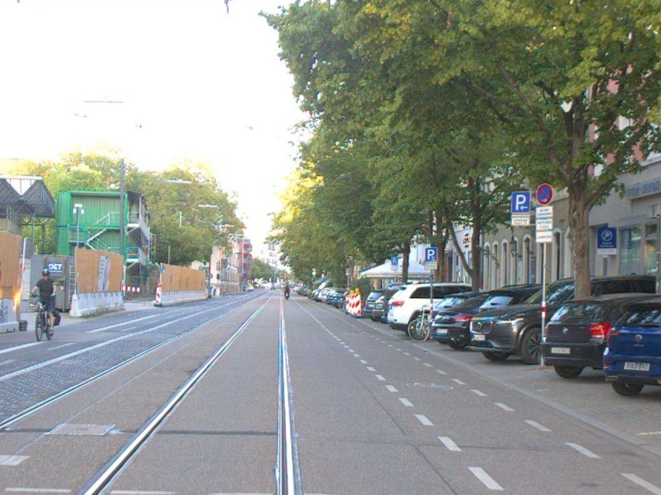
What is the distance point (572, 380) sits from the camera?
18.8 meters

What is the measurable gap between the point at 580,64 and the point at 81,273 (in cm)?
3389

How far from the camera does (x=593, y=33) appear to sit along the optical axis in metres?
17.4

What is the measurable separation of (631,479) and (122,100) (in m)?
33.1

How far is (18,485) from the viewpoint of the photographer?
8.13 m

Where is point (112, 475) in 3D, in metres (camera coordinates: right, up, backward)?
(-1.77, -1.77, -8.73)

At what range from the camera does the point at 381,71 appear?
21177 mm

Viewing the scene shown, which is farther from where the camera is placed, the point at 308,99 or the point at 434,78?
the point at 308,99

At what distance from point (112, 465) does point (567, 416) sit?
7145 mm

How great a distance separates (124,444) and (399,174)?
25.2m

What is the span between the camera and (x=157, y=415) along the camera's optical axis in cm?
1270

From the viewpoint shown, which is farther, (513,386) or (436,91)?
(436,91)

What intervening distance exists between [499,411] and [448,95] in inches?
413

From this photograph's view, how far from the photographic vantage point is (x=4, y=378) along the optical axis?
1720cm

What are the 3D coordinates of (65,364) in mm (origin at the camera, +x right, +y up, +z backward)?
(-4959, -2094, -20183)

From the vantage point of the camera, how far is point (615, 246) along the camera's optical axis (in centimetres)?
3448

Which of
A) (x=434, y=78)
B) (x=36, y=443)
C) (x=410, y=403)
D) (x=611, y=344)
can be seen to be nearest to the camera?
(x=36, y=443)

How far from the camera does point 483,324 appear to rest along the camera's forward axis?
22.6 meters

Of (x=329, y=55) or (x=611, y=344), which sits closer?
(x=611, y=344)

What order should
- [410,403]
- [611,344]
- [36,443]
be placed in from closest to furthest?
[36,443] → [410,403] → [611,344]

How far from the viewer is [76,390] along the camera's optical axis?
15267mm

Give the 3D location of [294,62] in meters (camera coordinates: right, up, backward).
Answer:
(-0.76, 3.72, -22.95)

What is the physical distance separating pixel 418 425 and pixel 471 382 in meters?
6.41
